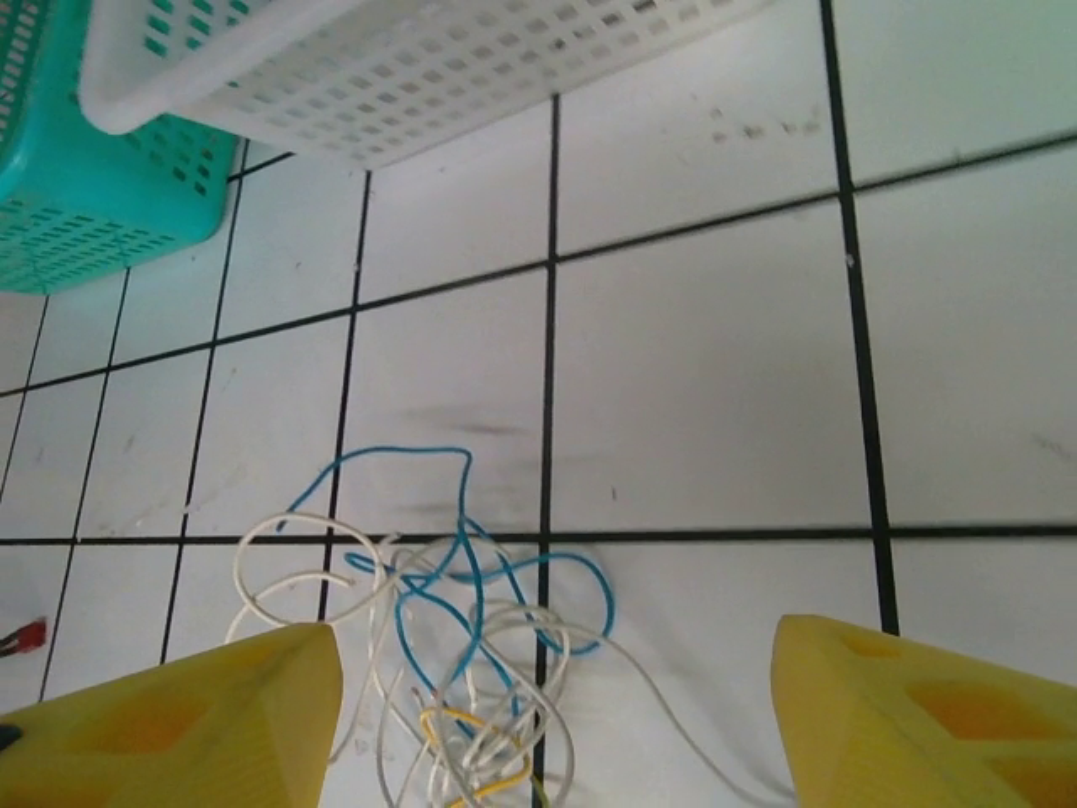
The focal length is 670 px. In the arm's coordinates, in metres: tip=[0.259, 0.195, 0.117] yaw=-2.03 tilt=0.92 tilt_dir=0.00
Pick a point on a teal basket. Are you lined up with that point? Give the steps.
Teal basket: at (95, 202)
Going straight down, the gripper lands at: (748, 645)
Offset right in the image ≈ -0.253 m
Offset up in the image ≈ 0.193 m
Image right, in the arm's axes = (cos(yaw), sin(yaw)) = (cos(-2.03), sin(-2.03)) = (-0.443, -0.896)
Image up, in the arm's axes = (-sin(yaw), cos(yaw)) = (0.896, -0.443)
Move = offset right × image right + offset up × image up = -0.253 × (-0.443, -0.896) + 0.193 × (0.896, -0.443) = (0.285, 0.141) m
New position = tip + move = (0.259, 0.195) + (0.285, 0.141) = (0.544, 0.336) m
Length of the move = √(0.285² + 0.141²) = 0.318 m
Lined up (within 0.02 m)? 0.318 ≥ 0.02, so no
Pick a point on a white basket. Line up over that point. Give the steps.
White basket: at (372, 83)
Going straight down, the gripper lands at: (748, 645)
Offset right in the image ≈ -0.090 m
Offset up in the image ≈ 0.185 m
Image right, in the arm's axes = (cos(yaw), sin(yaw)) = (cos(-2.03), sin(-2.03)) = (-0.443, -0.896)
Image up, in the arm's axes = (-sin(yaw), cos(yaw)) = (0.896, -0.443)
Move = offset right × image right + offset up × image up = -0.090 × (-0.443, -0.896) + 0.185 × (0.896, -0.443) = (0.206, -0.001) m
New position = tip + move = (0.259, 0.195) + (0.206, -0.001) = (0.465, 0.194) m
Length of the move = √(0.206² + (-0.001)²) = 0.206 m
Already lined up (within 0.02 m)? 0.206 ≥ 0.02, so no
